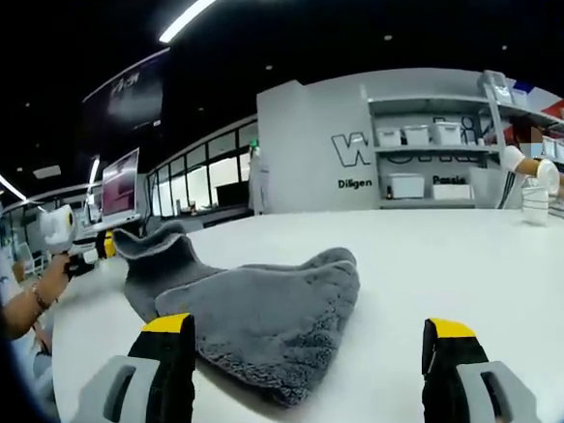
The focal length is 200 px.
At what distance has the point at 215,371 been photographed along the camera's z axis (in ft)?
0.406

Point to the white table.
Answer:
(487, 276)

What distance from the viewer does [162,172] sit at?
593.1 cm

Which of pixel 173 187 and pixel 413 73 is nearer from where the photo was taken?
pixel 413 73

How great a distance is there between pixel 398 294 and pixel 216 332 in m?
0.205

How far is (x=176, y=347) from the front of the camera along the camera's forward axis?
0.067m

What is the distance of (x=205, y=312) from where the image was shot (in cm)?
17.9

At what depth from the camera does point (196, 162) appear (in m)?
5.009

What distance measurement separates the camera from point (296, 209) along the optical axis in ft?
9.834

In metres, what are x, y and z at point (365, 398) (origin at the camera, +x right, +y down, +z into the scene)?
(0.050, 0.120, 0.082)

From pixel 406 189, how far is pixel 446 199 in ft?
1.555

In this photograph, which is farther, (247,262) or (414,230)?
(414,230)

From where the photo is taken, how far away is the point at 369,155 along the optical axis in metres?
2.462

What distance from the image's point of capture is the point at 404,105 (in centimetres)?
182.0

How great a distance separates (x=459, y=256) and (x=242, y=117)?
14.423 feet

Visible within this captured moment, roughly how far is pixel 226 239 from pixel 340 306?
0.573 m

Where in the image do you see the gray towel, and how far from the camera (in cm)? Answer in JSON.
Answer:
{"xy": [259, 320], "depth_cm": 15.6}

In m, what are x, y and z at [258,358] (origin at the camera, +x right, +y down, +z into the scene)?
(-0.018, 0.094, 0.107)

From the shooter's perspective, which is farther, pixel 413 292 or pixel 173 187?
pixel 173 187
